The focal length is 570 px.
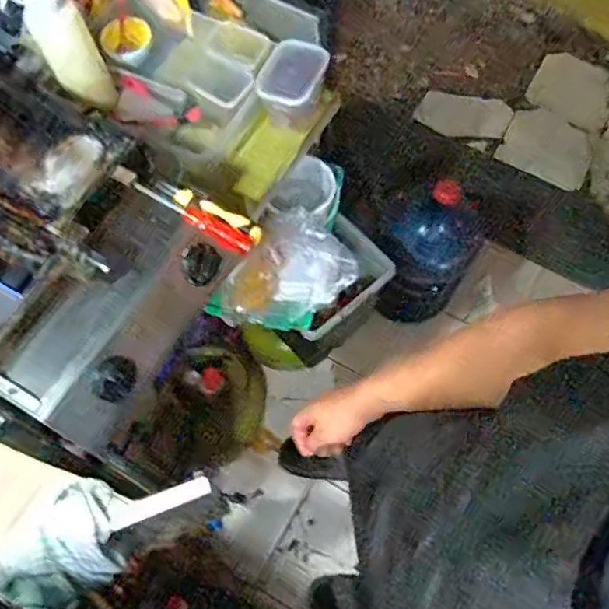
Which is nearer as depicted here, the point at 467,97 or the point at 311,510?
the point at 311,510

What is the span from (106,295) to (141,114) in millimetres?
457

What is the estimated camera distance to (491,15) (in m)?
2.129

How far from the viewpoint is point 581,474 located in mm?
272

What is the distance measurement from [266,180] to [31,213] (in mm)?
453

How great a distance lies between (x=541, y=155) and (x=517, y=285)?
0.530 meters

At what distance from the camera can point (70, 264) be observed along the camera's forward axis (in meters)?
0.714

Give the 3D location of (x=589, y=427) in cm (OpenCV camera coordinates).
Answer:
(14.1, 6.1, 28.3)

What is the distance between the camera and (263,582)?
1.327 m

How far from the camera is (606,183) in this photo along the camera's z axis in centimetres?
193.0

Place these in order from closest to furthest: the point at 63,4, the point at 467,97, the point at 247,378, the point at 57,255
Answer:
the point at 57,255 → the point at 63,4 → the point at 247,378 → the point at 467,97

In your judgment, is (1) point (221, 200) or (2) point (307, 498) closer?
(1) point (221, 200)

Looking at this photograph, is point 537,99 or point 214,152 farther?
point 537,99

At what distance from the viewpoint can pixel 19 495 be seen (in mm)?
1685

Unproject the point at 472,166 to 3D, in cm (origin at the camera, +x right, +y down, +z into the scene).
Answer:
(55.4, -45.6, 188.3)

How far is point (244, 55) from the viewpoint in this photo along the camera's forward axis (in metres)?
1.007

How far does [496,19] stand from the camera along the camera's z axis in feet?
6.846

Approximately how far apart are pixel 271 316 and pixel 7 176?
0.463 metres

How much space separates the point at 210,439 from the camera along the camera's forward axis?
1248 mm

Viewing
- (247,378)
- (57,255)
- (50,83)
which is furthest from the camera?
(247,378)

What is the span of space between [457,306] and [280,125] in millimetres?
814

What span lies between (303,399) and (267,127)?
30.17 inches

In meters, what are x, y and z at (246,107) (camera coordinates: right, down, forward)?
(-0.100, -0.338, 0.986)
